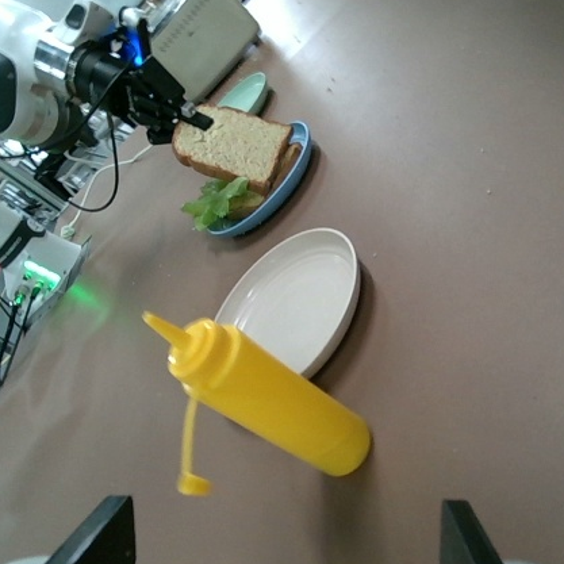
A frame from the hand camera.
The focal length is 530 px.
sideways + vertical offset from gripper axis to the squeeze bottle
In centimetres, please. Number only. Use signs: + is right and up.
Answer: (-4.4, +1.7)
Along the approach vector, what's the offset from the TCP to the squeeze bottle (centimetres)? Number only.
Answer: 12.8
